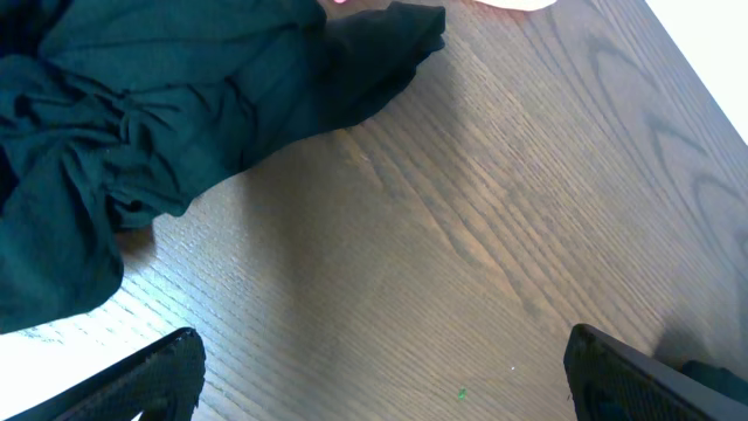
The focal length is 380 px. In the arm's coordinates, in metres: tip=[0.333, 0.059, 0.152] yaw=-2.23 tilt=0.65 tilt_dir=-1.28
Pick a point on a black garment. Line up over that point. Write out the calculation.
Black garment: pixel (161, 89)
Spot straight below the gripper: (272, 274)
Offset right in the image ≈ -0.061 m
Offset up in the image ≈ 0.094 m
Image right, in the arm's axes = (cos(yaw), sin(yaw)) = (cos(-2.23), sin(-2.23)) = (-0.612, -0.790)
Image up, in the arm's axes = (-sin(yaw), cos(yaw)) = (0.790, -0.612)
Move = offset right * image right + offset up * image up = -0.061 * (-0.612, -0.790) + 0.094 * (0.790, -0.612) = (0.112, -0.009) m
Goal = tip + move = (0.333, 0.059) + (0.112, -0.009) = (0.445, 0.050) m
Length of the move = sqrt(0.112^2 + (-0.009)^2) = 0.112 m
Lined up before the move (within 0.02 m)? 0.112 >= 0.02, so no
